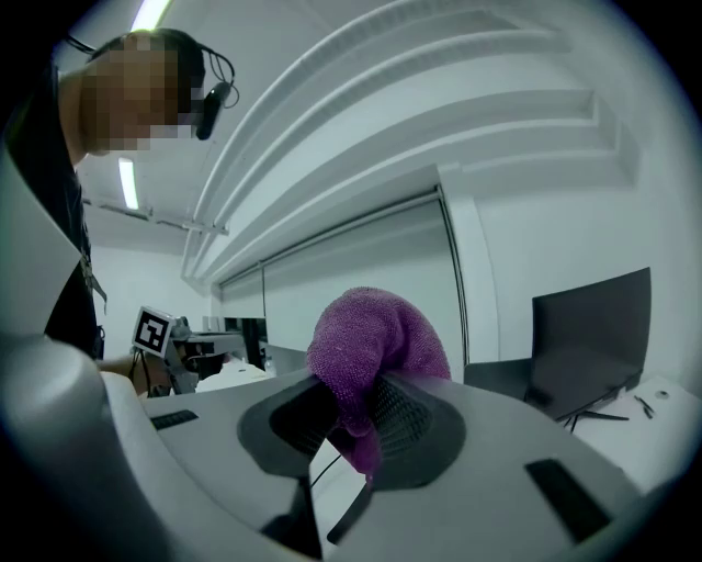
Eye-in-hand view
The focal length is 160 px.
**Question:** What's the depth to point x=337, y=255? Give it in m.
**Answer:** 1.119 m

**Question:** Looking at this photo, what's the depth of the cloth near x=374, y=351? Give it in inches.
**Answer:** 3.4 in

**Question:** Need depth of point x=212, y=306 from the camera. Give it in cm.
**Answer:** 234.0 cm

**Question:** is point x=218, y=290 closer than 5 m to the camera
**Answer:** yes

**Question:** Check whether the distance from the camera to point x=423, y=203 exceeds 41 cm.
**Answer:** yes

